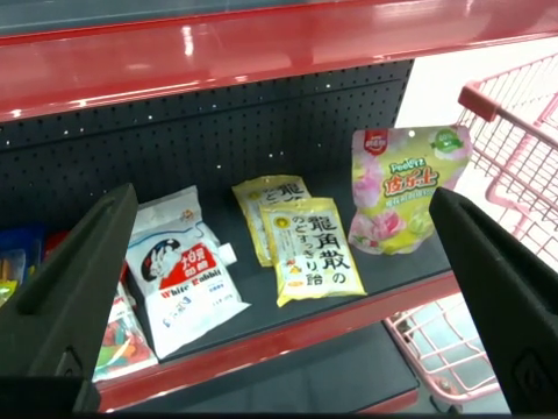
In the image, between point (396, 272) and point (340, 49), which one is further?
point (396, 272)

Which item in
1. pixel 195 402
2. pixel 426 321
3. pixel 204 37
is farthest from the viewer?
pixel 426 321

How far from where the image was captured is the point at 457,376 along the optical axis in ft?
3.086

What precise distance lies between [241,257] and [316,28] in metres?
0.425

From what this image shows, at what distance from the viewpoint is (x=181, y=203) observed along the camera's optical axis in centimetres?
60.4

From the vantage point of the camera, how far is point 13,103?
19.0 cm

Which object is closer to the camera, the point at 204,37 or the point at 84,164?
the point at 204,37

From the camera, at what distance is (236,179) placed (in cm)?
70.8

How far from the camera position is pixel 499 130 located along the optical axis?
593 millimetres

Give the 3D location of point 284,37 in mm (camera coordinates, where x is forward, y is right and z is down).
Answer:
(229, 2, -102)

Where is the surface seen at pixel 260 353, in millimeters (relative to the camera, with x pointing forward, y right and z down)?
(528, -27, 202)

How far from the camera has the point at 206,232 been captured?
1.906ft

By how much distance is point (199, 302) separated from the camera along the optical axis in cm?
52.0

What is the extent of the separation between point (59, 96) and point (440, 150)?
1.615 feet

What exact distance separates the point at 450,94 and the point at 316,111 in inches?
11.72

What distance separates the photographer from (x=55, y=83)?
0.194m

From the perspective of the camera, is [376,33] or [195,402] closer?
[376,33]

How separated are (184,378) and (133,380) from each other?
6.6cm

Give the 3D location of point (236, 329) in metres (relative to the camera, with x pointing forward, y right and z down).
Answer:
(0.521, -0.060, 0.167)

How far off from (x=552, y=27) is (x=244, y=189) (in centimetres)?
49.6

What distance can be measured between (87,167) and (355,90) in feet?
1.530

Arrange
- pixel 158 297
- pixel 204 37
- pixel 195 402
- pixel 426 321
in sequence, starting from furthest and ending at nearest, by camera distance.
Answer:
1. pixel 426 321
2. pixel 195 402
3. pixel 158 297
4. pixel 204 37

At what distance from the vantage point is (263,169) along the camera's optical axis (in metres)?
0.719
